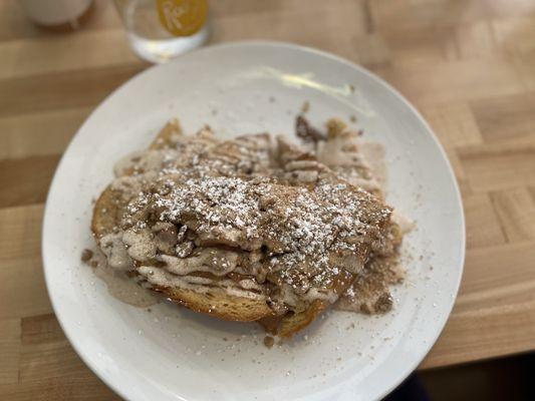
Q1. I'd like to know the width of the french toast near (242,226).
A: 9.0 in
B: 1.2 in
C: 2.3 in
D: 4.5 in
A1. D

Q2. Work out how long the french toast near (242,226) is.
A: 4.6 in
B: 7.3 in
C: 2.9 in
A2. B

